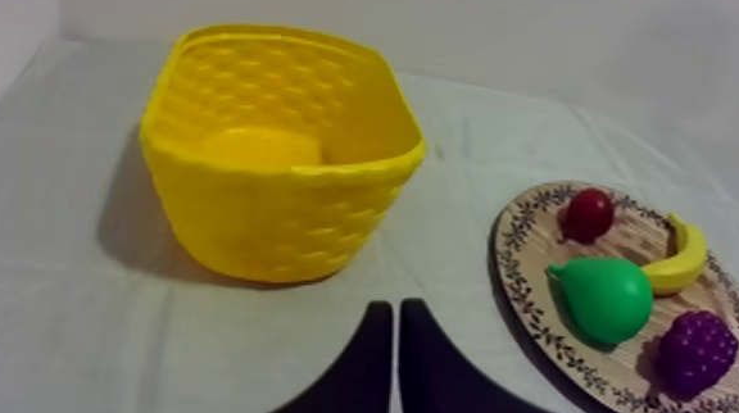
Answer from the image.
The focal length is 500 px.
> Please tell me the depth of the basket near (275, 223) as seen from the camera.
Roughly 11.9in
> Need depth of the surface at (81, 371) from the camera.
Roughly 10.4in
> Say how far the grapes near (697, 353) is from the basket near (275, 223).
Roughly 12.9in
